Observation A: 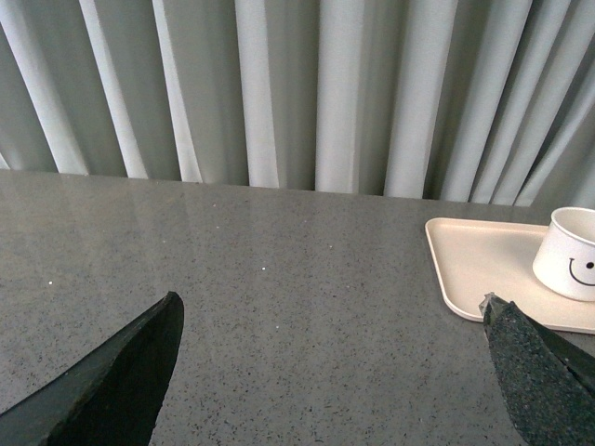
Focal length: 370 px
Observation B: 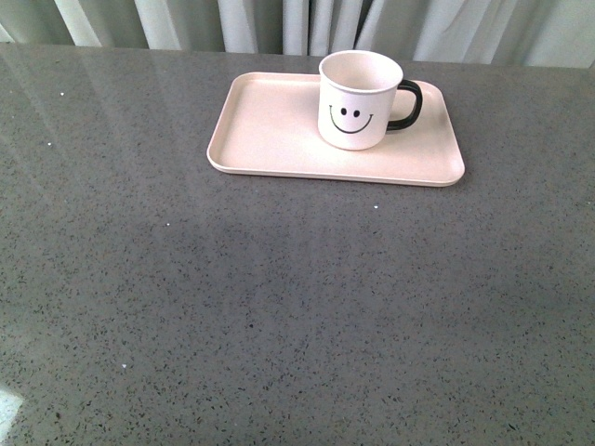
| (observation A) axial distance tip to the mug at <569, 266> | 26.4 cm |
